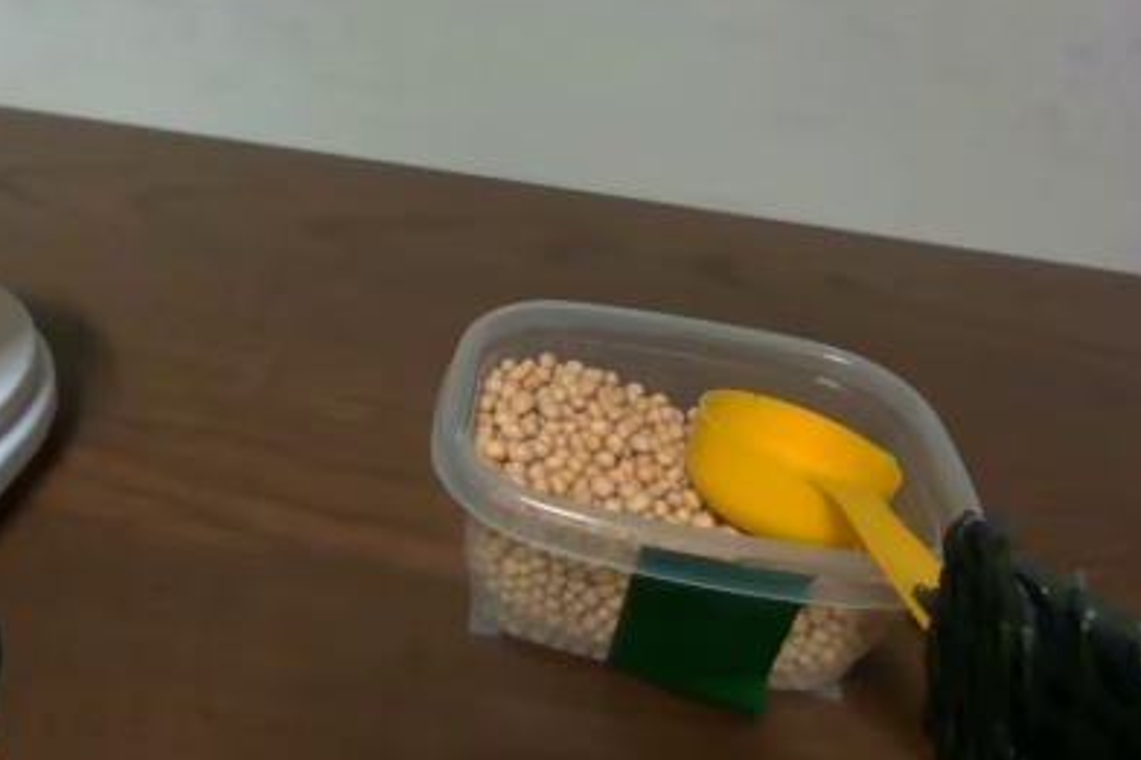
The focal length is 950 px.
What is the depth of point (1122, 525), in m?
0.38
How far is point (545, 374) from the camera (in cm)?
33.0
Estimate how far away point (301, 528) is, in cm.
33.8
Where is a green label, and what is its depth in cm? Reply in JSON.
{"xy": [700, 630], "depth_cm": 26.8}
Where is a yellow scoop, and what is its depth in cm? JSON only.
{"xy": [790, 476], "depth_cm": 27.2}
